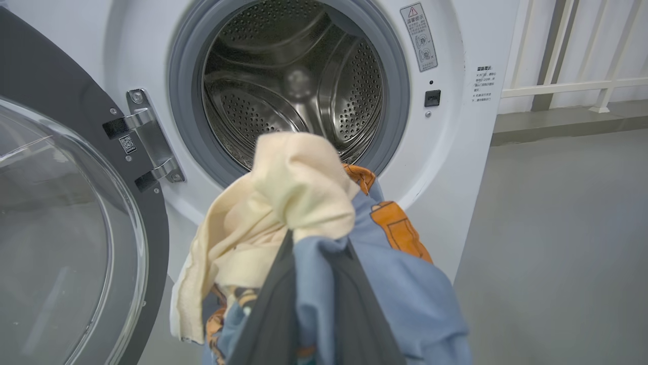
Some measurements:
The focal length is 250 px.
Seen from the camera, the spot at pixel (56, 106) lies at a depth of 8.2 inches.
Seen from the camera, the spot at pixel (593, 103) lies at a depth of 50.3 inches.
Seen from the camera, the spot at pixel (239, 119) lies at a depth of 26.4 inches.
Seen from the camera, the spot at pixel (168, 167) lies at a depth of 13.7 inches.
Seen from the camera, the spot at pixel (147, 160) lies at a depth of 12.3 inches.
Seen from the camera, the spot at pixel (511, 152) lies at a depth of 44.5 inches.
